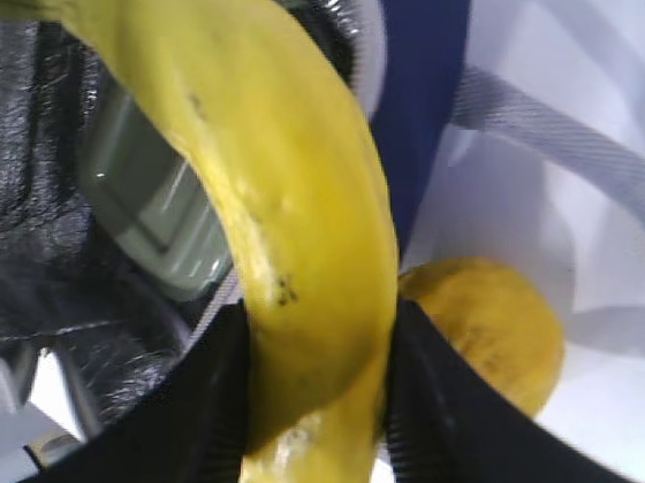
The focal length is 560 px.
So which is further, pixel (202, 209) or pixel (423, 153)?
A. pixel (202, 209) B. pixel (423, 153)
A.
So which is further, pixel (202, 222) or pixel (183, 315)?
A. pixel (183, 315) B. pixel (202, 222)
A.
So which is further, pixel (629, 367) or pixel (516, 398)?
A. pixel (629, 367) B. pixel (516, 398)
A.
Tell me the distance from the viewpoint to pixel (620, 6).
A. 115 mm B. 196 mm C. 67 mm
B.
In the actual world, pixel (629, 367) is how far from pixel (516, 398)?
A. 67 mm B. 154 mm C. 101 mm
A.
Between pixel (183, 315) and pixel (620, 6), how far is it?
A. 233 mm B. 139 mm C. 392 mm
A.
